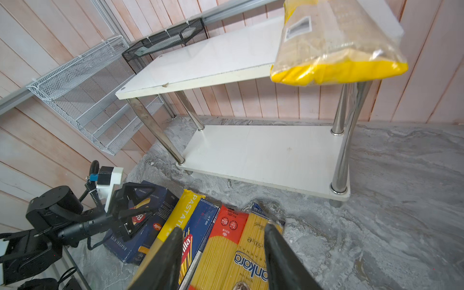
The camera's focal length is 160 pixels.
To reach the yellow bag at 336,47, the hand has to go right.
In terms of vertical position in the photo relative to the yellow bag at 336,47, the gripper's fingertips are further down.
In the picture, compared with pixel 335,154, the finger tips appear lower.
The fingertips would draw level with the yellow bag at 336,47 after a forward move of 0.077 metres.
